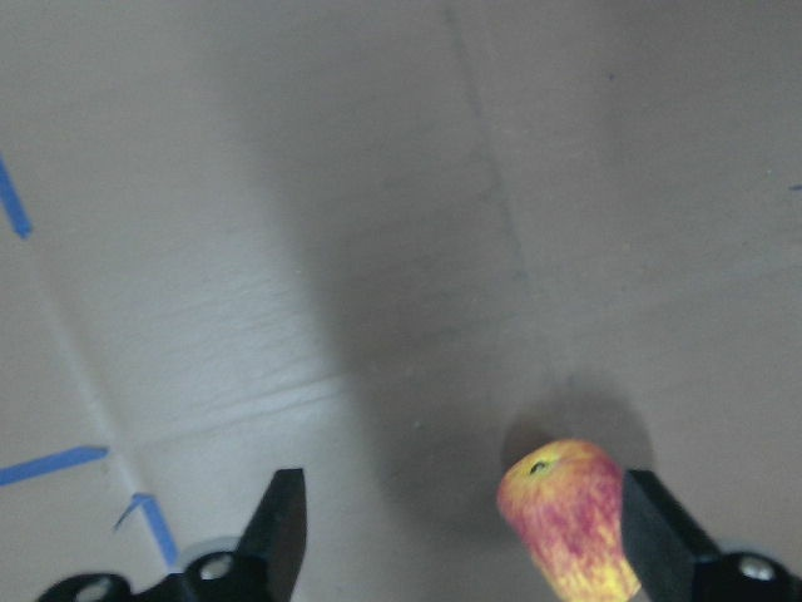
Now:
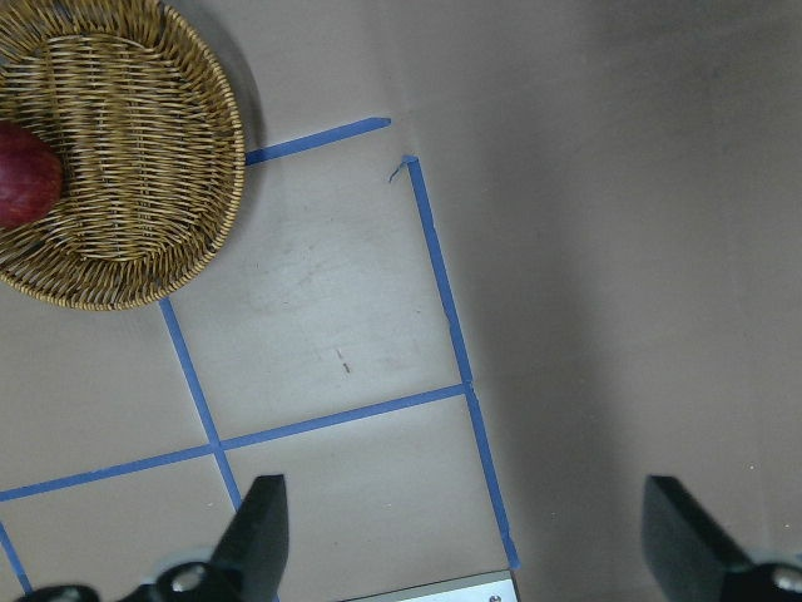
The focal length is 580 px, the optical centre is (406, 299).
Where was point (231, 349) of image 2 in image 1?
out of view
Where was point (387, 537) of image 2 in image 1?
out of view
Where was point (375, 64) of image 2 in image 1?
[76, 377]
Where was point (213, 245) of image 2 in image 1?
out of view
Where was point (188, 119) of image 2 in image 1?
out of view
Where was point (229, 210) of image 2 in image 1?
out of view
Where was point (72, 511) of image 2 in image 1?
out of view
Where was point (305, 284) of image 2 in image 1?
out of view
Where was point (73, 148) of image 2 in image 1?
out of view
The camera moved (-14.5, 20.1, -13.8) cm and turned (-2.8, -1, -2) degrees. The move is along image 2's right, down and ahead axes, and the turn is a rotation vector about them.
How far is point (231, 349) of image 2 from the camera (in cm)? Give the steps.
Match in image 1: out of view, so can't triangulate
Depth by eye: about 50.2 cm
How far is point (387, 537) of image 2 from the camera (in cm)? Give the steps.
Match in image 1: out of view, so can't triangulate
Depth by eye: about 54.3 cm
